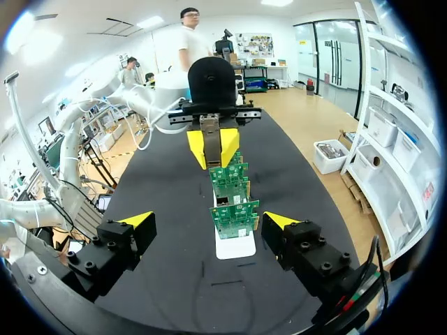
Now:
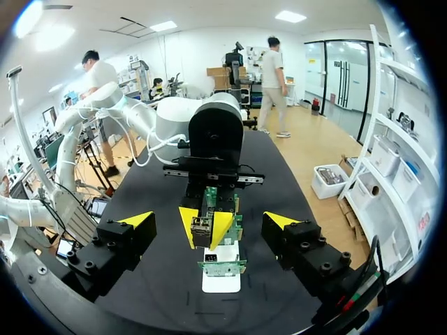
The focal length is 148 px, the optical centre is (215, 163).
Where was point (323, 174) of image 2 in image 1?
[323, 150]
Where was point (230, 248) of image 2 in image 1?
hidden
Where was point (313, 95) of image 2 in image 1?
[307, 76]
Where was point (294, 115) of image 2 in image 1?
[289, 96]
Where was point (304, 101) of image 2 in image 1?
[298, 82]
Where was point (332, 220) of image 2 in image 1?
[337, 194]
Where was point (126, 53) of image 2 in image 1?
[116, 53]
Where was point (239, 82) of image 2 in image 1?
[231, 67]
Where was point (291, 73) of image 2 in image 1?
[283, 56]
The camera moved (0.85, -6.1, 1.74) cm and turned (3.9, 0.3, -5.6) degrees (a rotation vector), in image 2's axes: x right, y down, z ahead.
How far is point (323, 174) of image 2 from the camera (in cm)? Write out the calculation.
In image 1: (323, 150)
Lens distortion: too large to triangulate
Depth by eye ≈ 122.4 cm
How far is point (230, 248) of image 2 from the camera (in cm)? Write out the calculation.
In image 1: hidden, so can't triangulate
Depth by eye ≈ 28.4 cm
